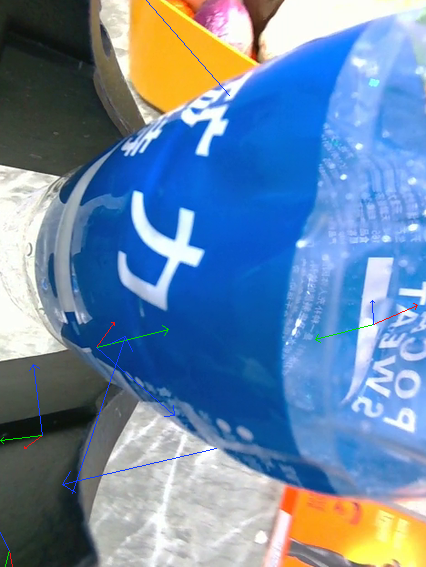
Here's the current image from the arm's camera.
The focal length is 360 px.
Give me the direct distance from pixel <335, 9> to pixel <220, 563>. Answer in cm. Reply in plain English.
~44.2 cm
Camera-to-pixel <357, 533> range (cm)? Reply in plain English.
Pixel <357, 533> sits about 29.6 cm away.
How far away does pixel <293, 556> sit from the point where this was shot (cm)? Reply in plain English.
It's roughly 27.3 cm from the lens.
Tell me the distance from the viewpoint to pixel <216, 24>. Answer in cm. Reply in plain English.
Roughly 27.8 cm.
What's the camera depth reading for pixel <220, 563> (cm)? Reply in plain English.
27.5 cm from the camera.
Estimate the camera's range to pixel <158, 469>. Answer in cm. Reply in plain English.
Close to 27.8 cm.
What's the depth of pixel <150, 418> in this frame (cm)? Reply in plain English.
The depth is 28.6 cm.
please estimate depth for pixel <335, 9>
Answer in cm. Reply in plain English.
Around 27.6 cm.
